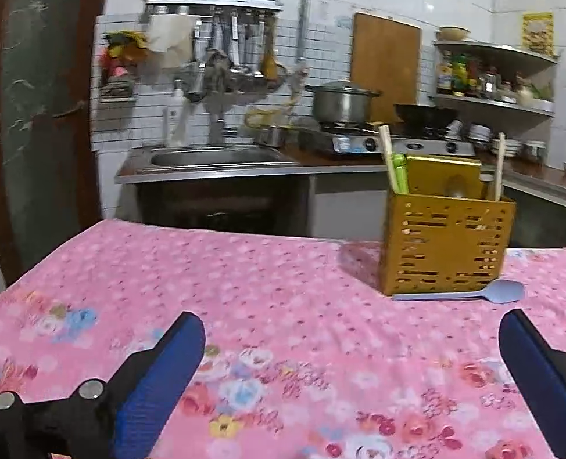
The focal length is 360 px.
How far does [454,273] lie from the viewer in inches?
15.86

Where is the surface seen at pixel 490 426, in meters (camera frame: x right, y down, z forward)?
(0.155, 0.160, 0.217)

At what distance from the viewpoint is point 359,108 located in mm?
1348

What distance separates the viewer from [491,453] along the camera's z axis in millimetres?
193

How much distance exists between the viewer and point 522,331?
84 millimetres

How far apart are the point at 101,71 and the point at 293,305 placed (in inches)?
56.33

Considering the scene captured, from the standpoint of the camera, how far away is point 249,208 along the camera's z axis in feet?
4.00

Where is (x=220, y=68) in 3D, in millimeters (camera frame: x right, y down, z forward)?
(-265, -622, 1302)

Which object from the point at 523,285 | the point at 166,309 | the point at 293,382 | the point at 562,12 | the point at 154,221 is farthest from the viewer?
the point at 562,12

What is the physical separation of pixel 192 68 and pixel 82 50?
532 millimetres

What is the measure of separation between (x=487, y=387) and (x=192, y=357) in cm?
27.6

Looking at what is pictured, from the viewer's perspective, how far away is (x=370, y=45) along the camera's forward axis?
1622mm

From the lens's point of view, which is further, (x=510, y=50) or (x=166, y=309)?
(x=510, y=50)

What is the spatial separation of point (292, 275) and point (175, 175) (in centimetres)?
66.5

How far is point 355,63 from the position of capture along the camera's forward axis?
1636 mm

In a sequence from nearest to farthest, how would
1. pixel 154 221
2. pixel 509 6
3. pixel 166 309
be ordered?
pixel 166 309 < pixel 154 221 < pixel 509 6

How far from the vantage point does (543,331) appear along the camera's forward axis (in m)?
0.32

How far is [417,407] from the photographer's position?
0.822 ft

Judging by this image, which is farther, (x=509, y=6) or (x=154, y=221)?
(x=509, y=6)

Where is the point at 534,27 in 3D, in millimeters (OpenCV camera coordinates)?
(1468, -1242, 1517)

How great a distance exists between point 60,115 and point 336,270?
147.6 cm

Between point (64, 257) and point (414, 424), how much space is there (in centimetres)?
49.6

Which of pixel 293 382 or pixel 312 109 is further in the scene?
pixel 312 109
